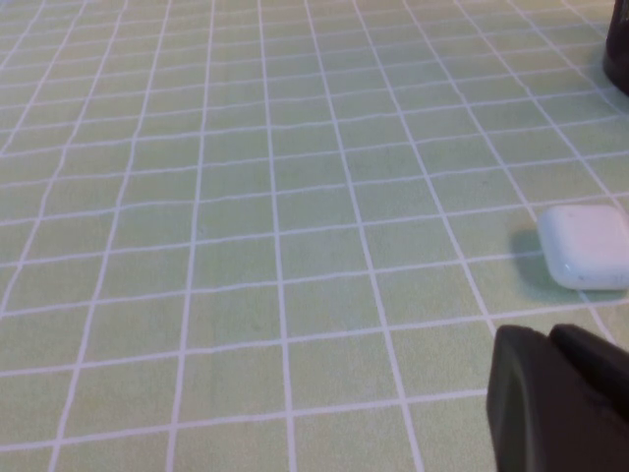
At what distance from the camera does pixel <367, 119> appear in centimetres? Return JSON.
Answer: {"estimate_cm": 42.7}
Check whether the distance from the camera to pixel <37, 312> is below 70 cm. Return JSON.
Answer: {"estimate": true}
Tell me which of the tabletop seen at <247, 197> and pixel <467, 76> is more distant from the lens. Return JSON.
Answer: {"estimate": "pixel <467, 76>"}
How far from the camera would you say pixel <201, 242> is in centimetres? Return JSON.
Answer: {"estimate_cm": 33.8}
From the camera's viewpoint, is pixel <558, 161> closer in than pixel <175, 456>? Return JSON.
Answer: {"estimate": false}
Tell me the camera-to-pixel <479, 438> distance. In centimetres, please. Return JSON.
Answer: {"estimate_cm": 23.6}
